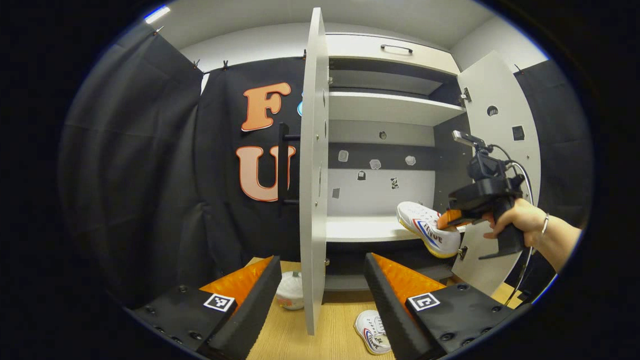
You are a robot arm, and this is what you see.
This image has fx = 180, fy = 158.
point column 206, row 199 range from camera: 0.932m.
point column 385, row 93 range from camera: 0.749m.
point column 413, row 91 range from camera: 0.713m.
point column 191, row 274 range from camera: 0.678m.
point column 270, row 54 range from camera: 1.034m.
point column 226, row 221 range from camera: 0.994m.
